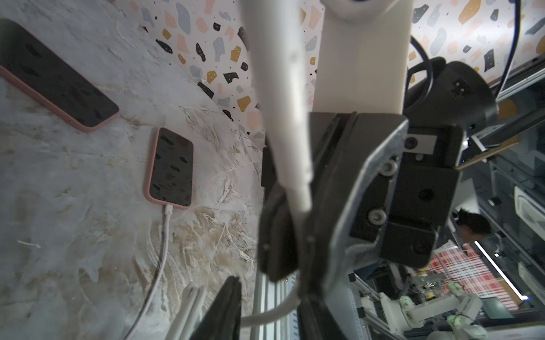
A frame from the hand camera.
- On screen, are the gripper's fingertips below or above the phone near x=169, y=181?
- Below
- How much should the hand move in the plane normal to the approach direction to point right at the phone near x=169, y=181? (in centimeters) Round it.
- Left by 17 cm, down by 6 cm
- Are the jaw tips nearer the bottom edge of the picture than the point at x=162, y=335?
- No
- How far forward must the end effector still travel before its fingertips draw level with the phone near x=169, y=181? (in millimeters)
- Roughly 224 mm
